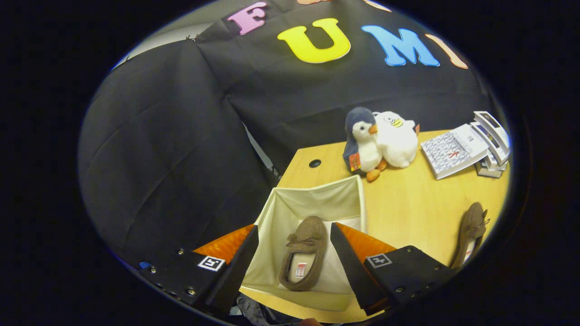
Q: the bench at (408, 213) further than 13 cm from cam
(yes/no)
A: Yes.
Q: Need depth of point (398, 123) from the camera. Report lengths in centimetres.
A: 34.1 cm or so.
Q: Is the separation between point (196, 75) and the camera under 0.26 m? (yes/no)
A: No.
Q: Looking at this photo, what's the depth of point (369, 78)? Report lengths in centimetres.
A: Approximately 49.1 cm.
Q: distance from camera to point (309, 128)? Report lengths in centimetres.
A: Around 78.7 cm.
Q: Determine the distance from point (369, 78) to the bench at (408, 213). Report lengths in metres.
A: approx 0.642 m
